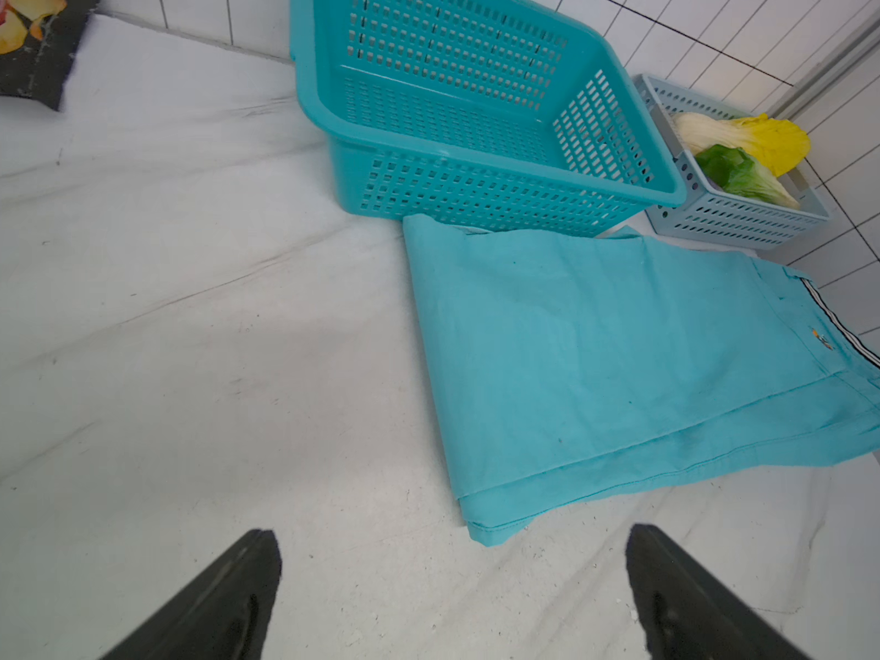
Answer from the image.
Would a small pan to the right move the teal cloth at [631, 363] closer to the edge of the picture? no
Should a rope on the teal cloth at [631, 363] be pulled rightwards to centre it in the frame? no
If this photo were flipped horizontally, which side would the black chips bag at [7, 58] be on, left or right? right
